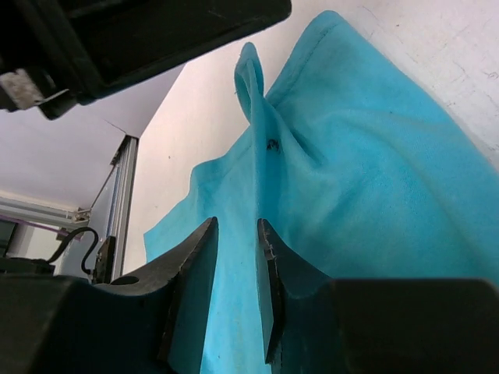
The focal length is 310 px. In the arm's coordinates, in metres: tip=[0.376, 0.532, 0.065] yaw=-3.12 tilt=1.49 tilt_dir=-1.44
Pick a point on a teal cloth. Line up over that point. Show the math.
Teal cloth: pixel (359, 169)
Spot straight below the gripper: (287, 243)
Error right in the picture ~ 0.052 m
Error up in the picture ~ 0.019 m
Picture right, in the arm's axes = (cos(yaw), sin(yaw)) = (cos(-3.12), sin(-3.12)) = (-1.000, -0.022)
Picture up, in the arm's axes = (-sin(yaw), cos(yaw)) = (0.022, -1.000)
Move = error right * picture right + error up * picture up = 0.052 * (-1.000, -0.022) + 0.019 * (0.022, -1.000) = (-0.052, -0.020) m
New position = tip + move = (0.376, 0.532) + (-0.052, -0.020) = (0.324, 0.512) m
Length of the move = sqrt((-0.052)**2 + (-0.020)**2) = 0.056 m
Lined up before moving (within 0.02 m)? 0.056 >= 0.02, so no
